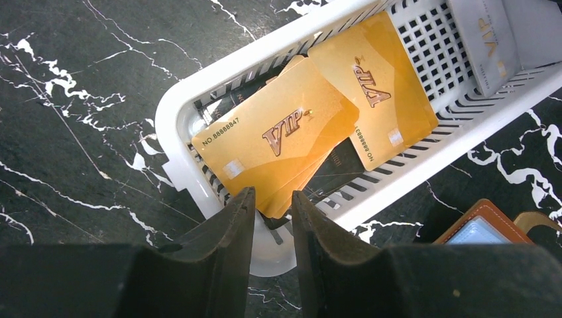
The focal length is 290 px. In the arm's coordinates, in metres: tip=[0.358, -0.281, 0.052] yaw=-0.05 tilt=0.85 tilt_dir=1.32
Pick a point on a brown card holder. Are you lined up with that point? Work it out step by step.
Brown card holder: pixel (484, 210)
Spot straight below the gripper: (263, 190)
Error right in the picture ≈ 0.150 m
Error up in the picture ≈ -0.018 m
Picture right, in the arm's axes = (cos(yaw), sin(yaw)) = (cos(-0.05), sin(-0.05)) = (0.999, -0.050)
Picture up, in the arm's axes = (-sin(yaw), cos(yaw)) = (0.050, 0.999)
Move = error right · picture right + error up · picture up = 0.150 · (0.999, -0.050) + (-0.018) · (0.050, 0.999) = (0.149, -0.025) m
Target = tip + move = (0.358, -0.281) + (0.149, -0.025) = (0.507, -0.306) m
Length of the move = √(0.149² + (-0.025)²) = 0.151 m
Lined up (within 0.02 m)? 0.151 ≥ 0.02, so no
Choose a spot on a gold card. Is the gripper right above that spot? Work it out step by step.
Gold card: pixel (276, 134)
Spot straight below the gripper: (263, 190)
Error right in the picture ≈ 0.006 m
Error up in the picture ≈ 0.032 m
Picture right, in the arm's axes = (cos(yaw), sin(yaw)) = (cos(-0.05), sin(-0.05)) = (0.999, -0.050)
Picture up, in the arm's axes = (-sin(yaw), cos(yaw)) = (0.050, 0.999)
Move = error right · picture right + error up · picture up = 0.006 · (0.999, -0.050) + 0.032 · (0.050, 0.999) = (0.008, 0.032) m
Target = tip + move = (0.358, -0.281) + (0.008, 0.032) = (0.366, -0.249) m
Length of the move = √(0.008² + 0.032²) = 0.033 m
Lined up (within 0.02 m)? 0.033 ≥ 0.02, so no
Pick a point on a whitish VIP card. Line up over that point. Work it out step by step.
Whitish VIP card: pixel (478, 14)
Spot straight below the gripper: (263, 190)
Error right in the picture ≈ 0.152 m
Error up in the picture ≈ 0.118 m
Picture right, in the arm's axes = (cos(yaw), sin(yaw)) = (cos(-0.05), sin(-0.05)) = (0.999, -0.050)
Picture up, in the arm's axes = (-sin(yaw), cos(yaw)) = (0.050, 0.999)
Move = error right · picture right + error up · picture up = 0.152 · (0.999, -0.050) + 0.118 · (0.050, 0.999) = (0.158, 0.110) m
Target = tip + move = (0.358, -0.281) + (0.158, 0.110) = (0.516, -0.171) m
Length of the move = √(0.158² + 0.110²) = 0.193 m
Lined up already (within 0.02 m)? 0.193 ≥ 0.02, so no
